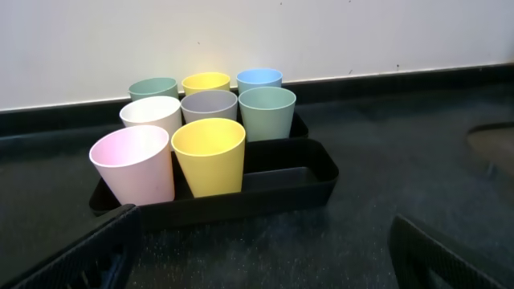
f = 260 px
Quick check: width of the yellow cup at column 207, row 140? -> About 2.5 in.
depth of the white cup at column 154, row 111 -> The camera is 13.8 in from the white cup at column 154, row 111.
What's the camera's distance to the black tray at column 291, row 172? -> I'd estimate 13.3 in.
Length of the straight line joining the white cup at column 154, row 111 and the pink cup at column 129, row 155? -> Looks like 3.6 in.
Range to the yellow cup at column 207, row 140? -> Roughly 11.6 in from the viewpoint.
